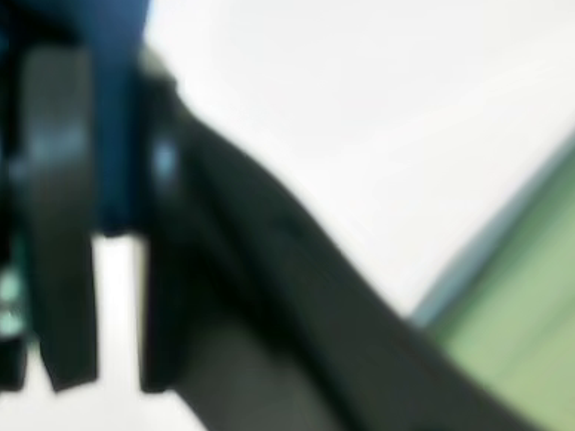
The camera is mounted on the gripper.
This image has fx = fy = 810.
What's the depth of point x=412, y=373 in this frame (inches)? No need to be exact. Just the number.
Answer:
3
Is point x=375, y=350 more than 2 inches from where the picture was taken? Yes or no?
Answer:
yes
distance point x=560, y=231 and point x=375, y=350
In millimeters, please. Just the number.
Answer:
292
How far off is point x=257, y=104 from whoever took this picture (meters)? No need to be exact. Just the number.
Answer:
0.25
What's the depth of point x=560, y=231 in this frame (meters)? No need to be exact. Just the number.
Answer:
0.35
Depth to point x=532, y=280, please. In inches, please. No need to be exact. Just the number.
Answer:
14
